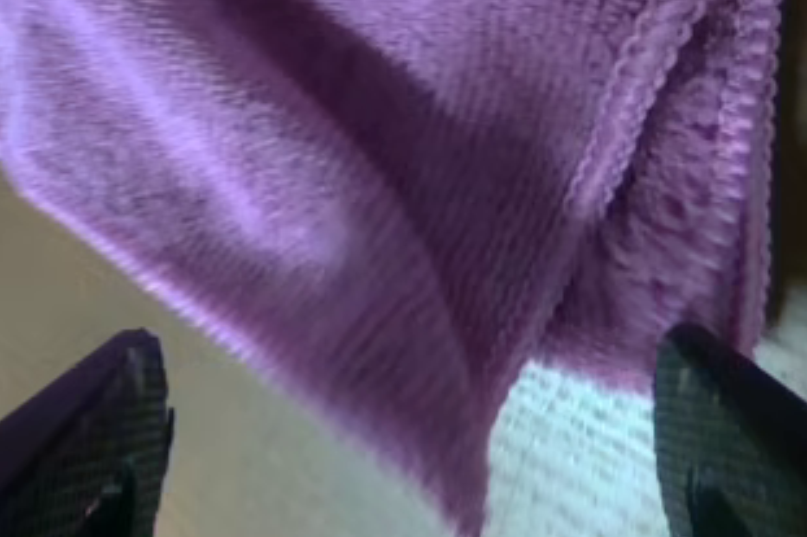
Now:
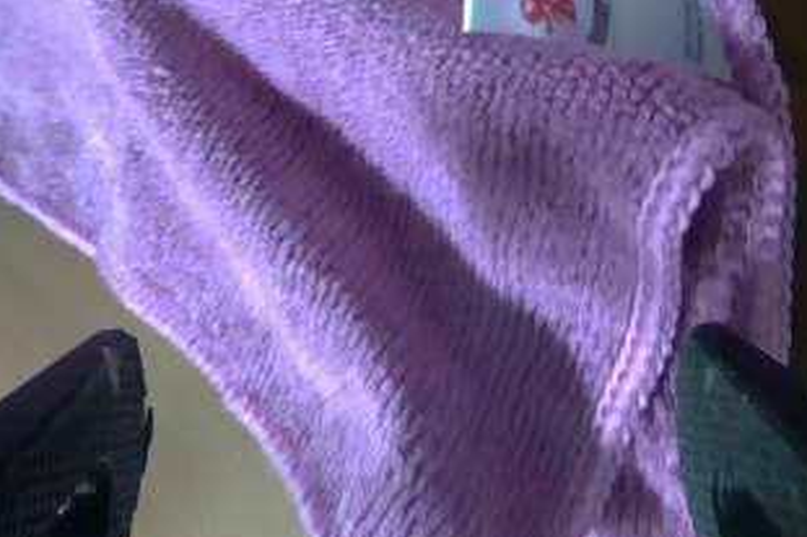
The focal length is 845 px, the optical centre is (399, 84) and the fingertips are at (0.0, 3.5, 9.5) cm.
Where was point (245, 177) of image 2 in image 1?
[177, 29]
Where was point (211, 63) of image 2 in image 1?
out of view
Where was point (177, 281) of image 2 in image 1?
[80, 159]
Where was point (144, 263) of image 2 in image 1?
[41, 144]
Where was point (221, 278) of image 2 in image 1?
[139, 151]
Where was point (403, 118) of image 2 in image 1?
out of view
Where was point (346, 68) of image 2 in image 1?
out of view
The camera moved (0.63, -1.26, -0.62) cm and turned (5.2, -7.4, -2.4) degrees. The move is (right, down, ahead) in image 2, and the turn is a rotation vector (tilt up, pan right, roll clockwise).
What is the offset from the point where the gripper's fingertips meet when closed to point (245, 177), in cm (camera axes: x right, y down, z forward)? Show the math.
Match in image 1: (177, 29)
Lens distortion: small
Corrected for the turn = (177, 29) rotated by (-5.2, 7.4, 2.4) degrees = (292, 100)
Shift in y = 100 - 177 = -77 px
Pixels from centre = 100 - 84 = 16 px
Depth = (focal length * move down - pixels from centre * move ahead) / shift = (845 * (-1.26) - 16 * (-0.62)) / (-77) = (-1064.7 - (-9.92)) / (-77) = -1054.78 / (-77) = 13.7 cm
Right of the camera = (x - centre x) * depth / focal length = (245 - 399) * 13.7 / 845 = -2.5 cm
Down from the camera = (y - centre y) * depth / focal length = (177 - 84) * 13.7 / 845 = 1.5 cm
Offset = (right, down, depth) - fingertips = (-2.5, 1.5, 13.7) - (0.0, 3.5, 9.5) = (-2.5, -2.0, 4.2) cm
If I closed now, would that point be between the fingertips? no
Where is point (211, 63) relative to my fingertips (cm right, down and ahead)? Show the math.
Match in image 1: out of view, so can't triangulate
Depth: about 14.6 cm
Right of the camera = (x - centre x) * depth / focal length = (211 - 399) * 14.6 / 845 = -3.2 cm
Down from the camera = (y - centre y) * depth / focal length = (63 - 84) * 14.6 / 845 = -0.4 cm
Offset = (right, down, depth) - fingertips = (-3.2, -0.4, 14.6) - (0.0, 3.5, 9.5) = (-3.2, -3.9, 5.1) cm
If I closed now, would that point be between the fingertips? no
